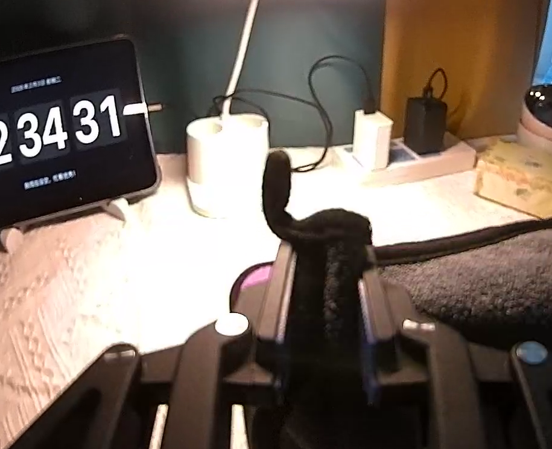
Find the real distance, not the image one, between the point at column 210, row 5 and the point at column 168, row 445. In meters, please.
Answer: 0.411 meters
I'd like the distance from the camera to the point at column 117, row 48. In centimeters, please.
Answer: Approximately 35.7 centimeters.
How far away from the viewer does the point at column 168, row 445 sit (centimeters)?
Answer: It's 5.4 centimeters away.
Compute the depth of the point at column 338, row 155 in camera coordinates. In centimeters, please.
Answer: Estimated at 45.0 centimeters.
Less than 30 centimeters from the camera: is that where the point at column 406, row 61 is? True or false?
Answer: false
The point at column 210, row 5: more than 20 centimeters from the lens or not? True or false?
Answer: true
